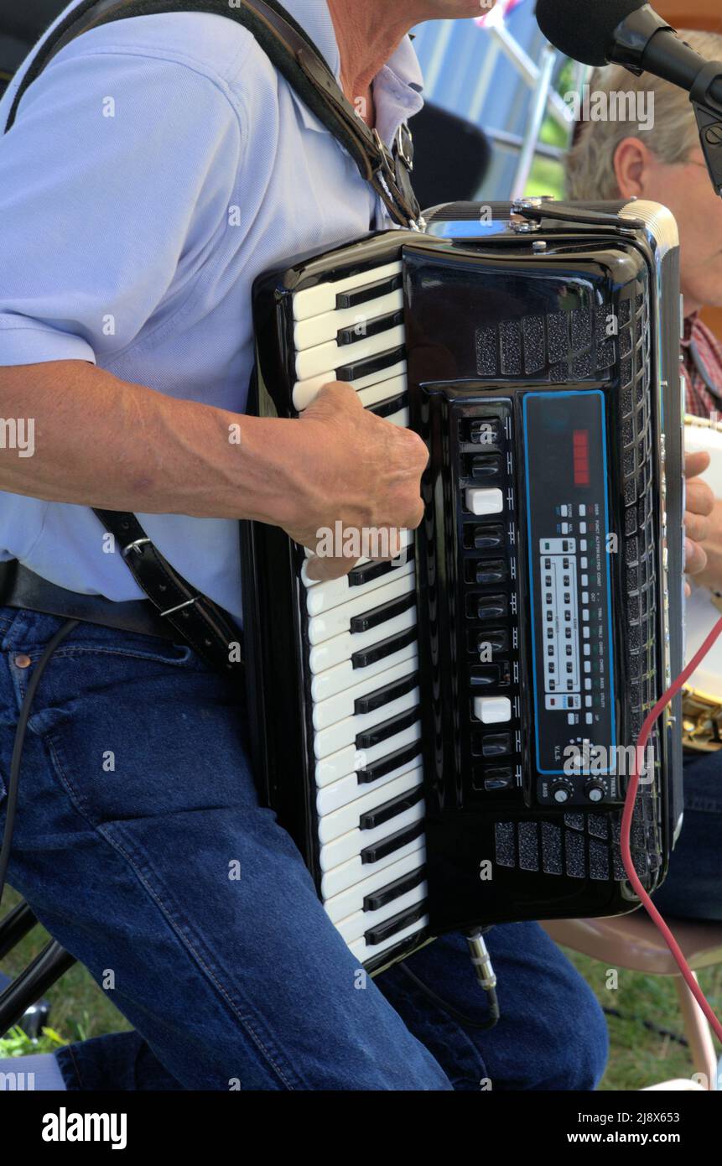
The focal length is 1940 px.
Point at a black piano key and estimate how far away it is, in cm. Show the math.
Location: (371, 365)
Edges: (336, 377), (405, 352)
Apparent size = √((405 - 336)² + (377 - 352)²) = 73 px
True size ≈ 5.0 cm
Depth = focal length × true size / apparent size = 1940 × 5.0 / 73 = 132.9 cm
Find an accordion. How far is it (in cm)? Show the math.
Location: (494, 579)
Edges: (447, 929), (516, 205)
Apparent size = √((516 - 447)² + (929 - 205)²) = 727 px
True size ≈ 51.8 cm
Depth = focal length × true size / apparent size = 1940 × 51.8 / 727 = 138.2 cm
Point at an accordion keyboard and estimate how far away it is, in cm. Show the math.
Location: (363, 648)
Edges: (357, 274), (375, 956)
Apparent size = √((375 - 357)² + (956 - 274)²) = 682 px
True size ≈ 48.4 cm
Depth = focal length × true size / apparent size = 1940 × 48.4 / 682 = 137.7 cm
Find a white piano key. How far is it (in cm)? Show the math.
Location: (358, 385)
Edges: (293, 393), (407, 379)
Apparent size = √((407 - 293)² + (393 - 379)²) = 115 px
True size ≈ 7.9 cm
Depth = focal length × true size / apparent size = 1940 × 7.9 / 115 = 133.3 cm
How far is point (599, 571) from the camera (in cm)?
138.5
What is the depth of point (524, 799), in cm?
142.6
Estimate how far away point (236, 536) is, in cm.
137.1
